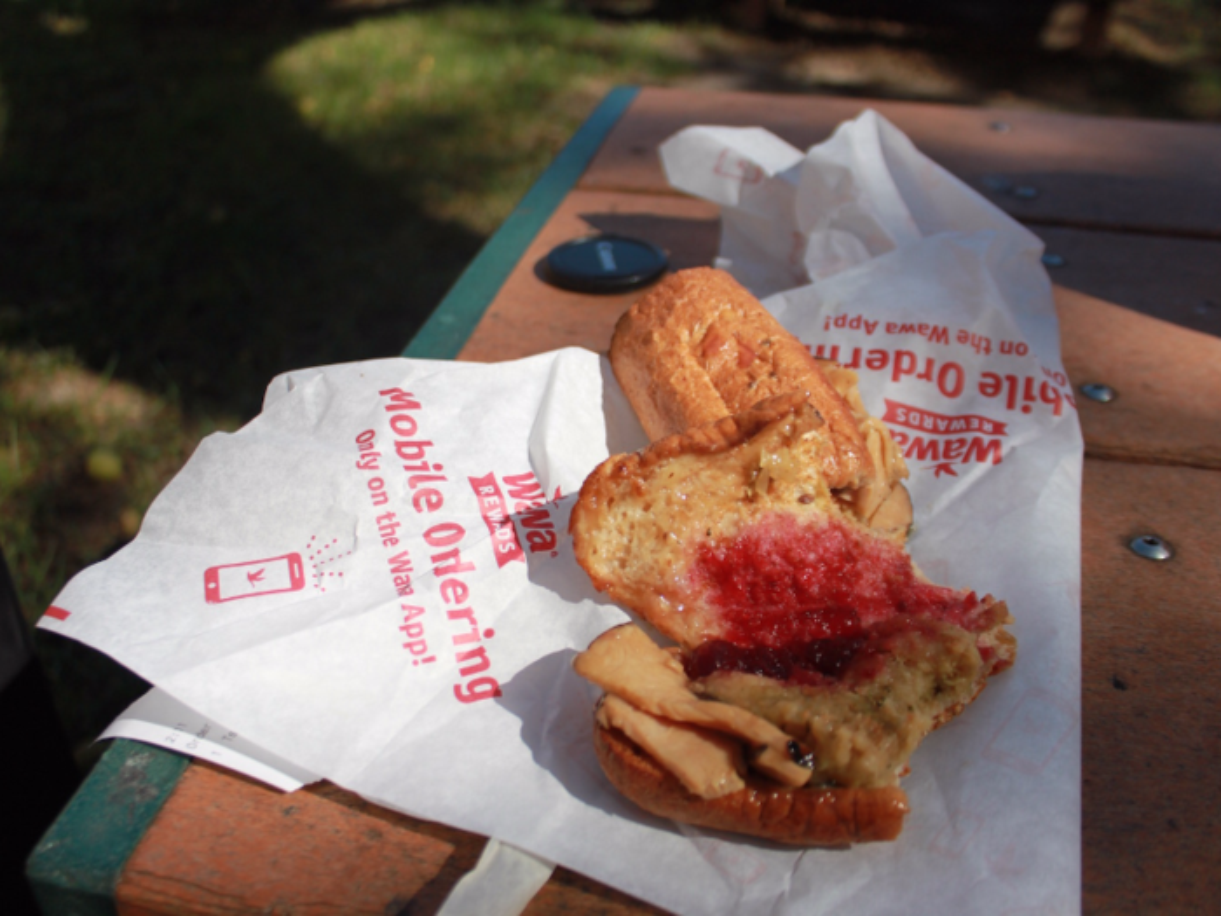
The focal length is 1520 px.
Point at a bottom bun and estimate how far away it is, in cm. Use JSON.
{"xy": [754, 803], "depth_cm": 45.5}
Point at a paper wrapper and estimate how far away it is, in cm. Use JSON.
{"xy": [489, 609], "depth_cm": 53.8}
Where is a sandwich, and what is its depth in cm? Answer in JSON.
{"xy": [764, 597], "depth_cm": 53.6}
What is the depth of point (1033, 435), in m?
0.626
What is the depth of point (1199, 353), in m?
0.714
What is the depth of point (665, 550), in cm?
54.3
